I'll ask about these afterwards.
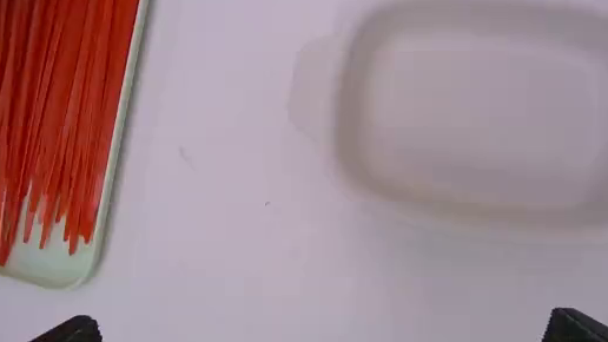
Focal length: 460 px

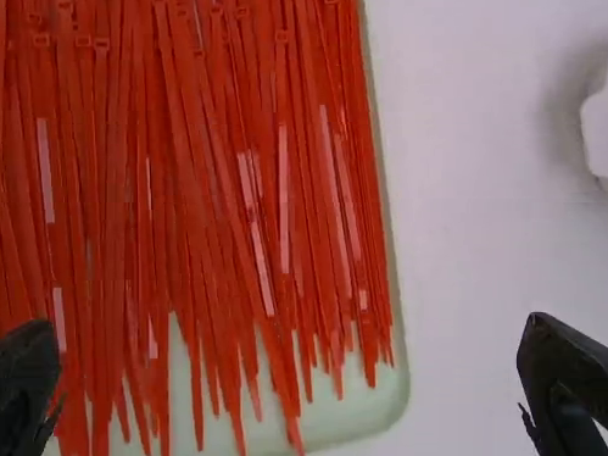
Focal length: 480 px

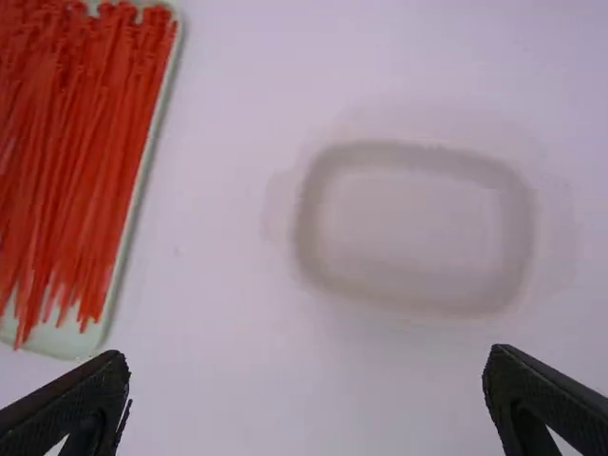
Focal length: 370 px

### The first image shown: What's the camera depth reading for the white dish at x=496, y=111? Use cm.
The white dish at x=496, y=111 appears at a camera distance of 30.3 cm.

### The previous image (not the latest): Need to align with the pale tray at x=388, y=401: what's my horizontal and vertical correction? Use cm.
In the plane at right angles to the fingers, the tool must move to align with the pale tray at x=388, y=401 by 6.9 cm right and 21.7 cm down.

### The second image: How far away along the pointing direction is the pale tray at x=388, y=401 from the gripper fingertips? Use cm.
The along-axis distance from the fingertips to the pale tray at x=388, y=401 works out to 15.3 cm.

